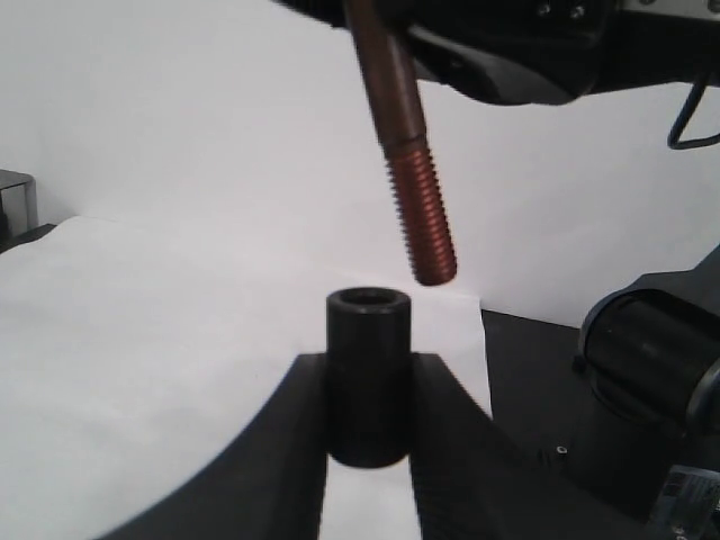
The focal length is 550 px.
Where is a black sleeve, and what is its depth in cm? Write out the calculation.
Position in the image: (367, 332)
Opposite edges: (369, 287), (369, 467)
Size in the image = 467 - 287 = 180 px
True size ≈ 3.6 cm
Distance from the camera = focal length * true size / size in the image = 550 * 3.6 / 180 = 11.0 cm
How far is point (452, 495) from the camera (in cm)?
7.2
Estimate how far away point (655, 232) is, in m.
0.664
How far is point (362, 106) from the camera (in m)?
0.671
